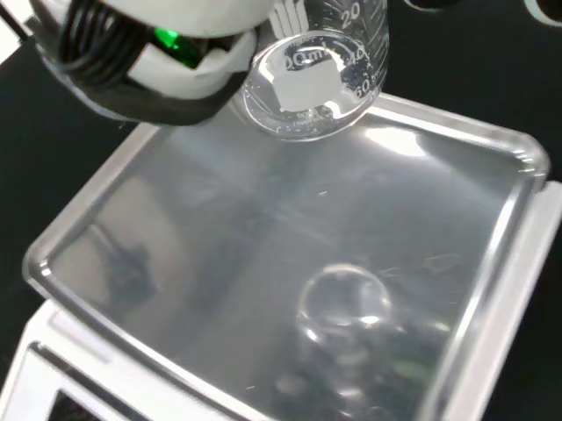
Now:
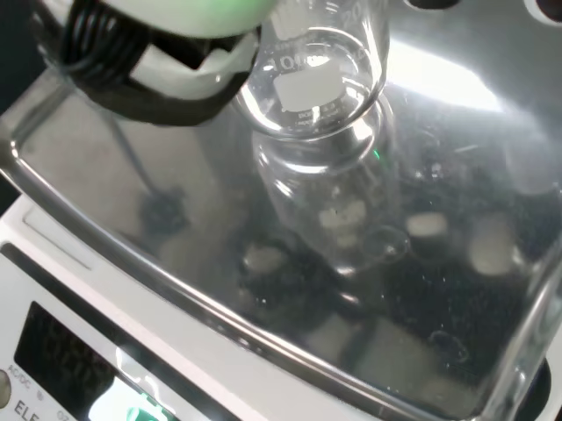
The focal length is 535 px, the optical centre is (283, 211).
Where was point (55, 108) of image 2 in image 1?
[76, 231]
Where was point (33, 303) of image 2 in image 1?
[60, 390]
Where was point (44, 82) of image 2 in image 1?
[67, 211]
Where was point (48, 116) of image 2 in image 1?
[70, 238]
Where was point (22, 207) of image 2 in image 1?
[47, 311]
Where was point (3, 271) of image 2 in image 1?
[31, 364]
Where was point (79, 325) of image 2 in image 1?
[98, 407]
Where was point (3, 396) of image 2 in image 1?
out of view
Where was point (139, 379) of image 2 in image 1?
out of view
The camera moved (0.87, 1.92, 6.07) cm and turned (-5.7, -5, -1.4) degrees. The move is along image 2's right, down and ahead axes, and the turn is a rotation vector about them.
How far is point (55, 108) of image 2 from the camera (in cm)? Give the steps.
In image 1: (76, 231)
Lens distortion: small
Without the rotation = (76, 231) rotated by (5.7, 5, 1.4) degrees = (128, 174)
Shift in x = 128 - 55 = 73 px
Pixels from centre = 128 - 283 = -155 px
Depth = (focal length × move right - pixels from centre × move ahead) / shift = (535 × 0.87 - (-155) × 6.07) / 73 = (465.45 - (-940.85)) / 73 = 1406.3 / 73 = 19.3 cm
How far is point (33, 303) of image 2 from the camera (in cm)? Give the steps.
In image 1: (60, 390)
Lens distortion: small
Without the rotation = (60, 390) rotated by (5.7, 5, 1.4) degrees = (115, 323)
Shift in x = 115 - 33 = 82 px
Pixels from centre = 115 - 283 = -168 px
Depth = (focal length × move right - pixels from centre × move ahead) / shift = (535 × 0.87 - (-168) × 6.07) / 82 = (465.45 - (-1019.76)) / 82 = 1485.21 / 82 = 18.1 cm
